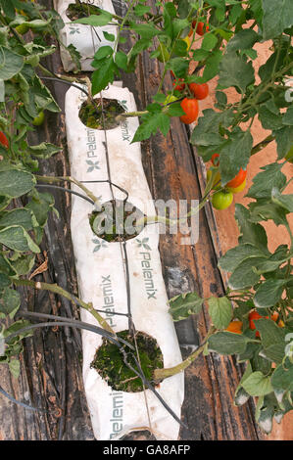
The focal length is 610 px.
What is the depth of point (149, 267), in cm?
117.6
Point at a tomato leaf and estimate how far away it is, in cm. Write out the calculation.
Location: (227, 343)
Edge pixels: (208, 343), (247, 343)
Size in pixels = 247 − 208 = 39 px
Physical size ≈ 6.0 cm
Distance from the camera = focal length × physical size / size in pixels = 610 × 6.0 / 39 = 93.8 cm
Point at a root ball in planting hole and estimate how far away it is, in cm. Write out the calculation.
Location: (120, 368)
Edge pixels: (97, 371), (160, 351)
Size in pixels = √((160 − 97)² + (371 − 351)²) = 66 px
Physical size ≈ 11.6 cm
Distance from the camera = focal length × physical size / size in pixels = 610 × 11.6 / 66 = 107.2 cm
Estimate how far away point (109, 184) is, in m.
1.228
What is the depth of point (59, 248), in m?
1.240
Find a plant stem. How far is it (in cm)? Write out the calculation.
Location: (67, 296)
Edge pixels: (14, 279), (115, 333)
Size in pixels = √((115 − 14)² + (333 − 279)²) = 115 px
Physical size ≈ 20.3 cm
Distance from the camera = focal length × physical size / size in pixels = 610 × 20.3 / 115 = 107.7 cm
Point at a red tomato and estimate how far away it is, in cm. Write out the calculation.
Location: (252, 323)
Edge pixels: (253, 311), (256, 336)
Size in pixels = √((256 − 253)² + (336 − 311)²) = 25 px
Physical size ≈ 4.2 cm
Distance from the camera = focal length × physical size / size in pixels = 610 × 4.2 / 25 = 102.5 cm
